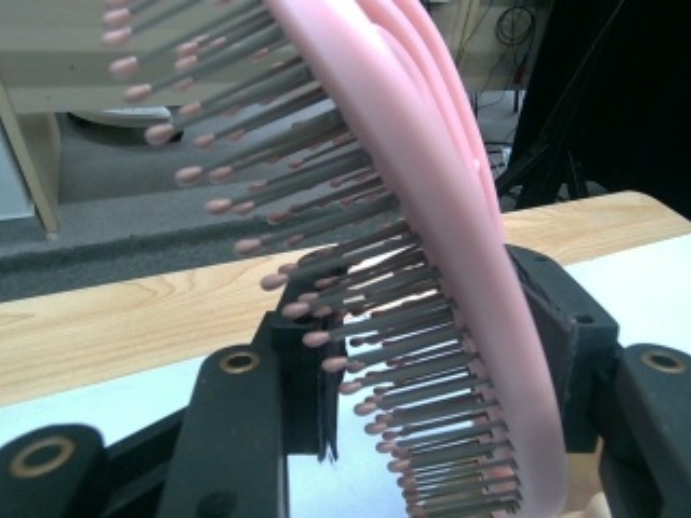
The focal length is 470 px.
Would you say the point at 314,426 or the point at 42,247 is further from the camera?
the point at 42,247

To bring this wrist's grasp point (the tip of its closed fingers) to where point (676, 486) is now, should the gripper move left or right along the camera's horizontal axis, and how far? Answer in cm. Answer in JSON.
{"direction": "right", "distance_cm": 2.1}

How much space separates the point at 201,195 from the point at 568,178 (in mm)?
1123

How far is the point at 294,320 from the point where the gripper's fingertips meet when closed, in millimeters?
38

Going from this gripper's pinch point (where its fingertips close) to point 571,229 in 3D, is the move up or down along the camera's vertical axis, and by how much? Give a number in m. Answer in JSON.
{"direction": "up", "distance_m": 0.035}

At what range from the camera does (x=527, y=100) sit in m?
1.417

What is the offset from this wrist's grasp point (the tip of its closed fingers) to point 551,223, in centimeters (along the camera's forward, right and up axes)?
(32.3, 18.1, 4.2)

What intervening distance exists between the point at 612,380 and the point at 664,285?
0.346 meters

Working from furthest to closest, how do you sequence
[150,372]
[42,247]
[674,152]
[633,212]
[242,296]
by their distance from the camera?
[42,247] > [674,152] > [633,212] > [242,296] > [150,372]

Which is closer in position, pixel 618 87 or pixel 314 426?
pixel 314 426

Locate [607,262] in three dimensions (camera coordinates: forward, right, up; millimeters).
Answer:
(366, 212, -3)

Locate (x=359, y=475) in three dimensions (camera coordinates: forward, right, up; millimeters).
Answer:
(217, 7, -101)

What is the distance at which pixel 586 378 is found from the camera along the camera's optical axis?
0.074 m

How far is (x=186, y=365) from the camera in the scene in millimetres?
255

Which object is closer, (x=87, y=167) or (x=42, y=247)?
(x=42, y=247)

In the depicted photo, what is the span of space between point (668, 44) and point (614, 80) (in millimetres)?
150

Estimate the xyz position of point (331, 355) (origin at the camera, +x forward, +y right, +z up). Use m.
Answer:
(0.082, -0.002, -0.017)

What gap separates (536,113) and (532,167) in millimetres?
192

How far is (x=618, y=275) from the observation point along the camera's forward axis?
35.4 cm

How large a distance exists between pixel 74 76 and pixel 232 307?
40.85 inches

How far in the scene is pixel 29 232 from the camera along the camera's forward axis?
4.160ft

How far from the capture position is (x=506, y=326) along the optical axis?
0.065 meters

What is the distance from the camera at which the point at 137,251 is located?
1.260 metres

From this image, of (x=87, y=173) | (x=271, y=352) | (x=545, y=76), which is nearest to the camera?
(x=271, y=352)

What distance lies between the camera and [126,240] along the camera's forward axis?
128.9 cm

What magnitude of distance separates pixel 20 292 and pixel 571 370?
1310mm

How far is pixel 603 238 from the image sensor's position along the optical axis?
1.391ft
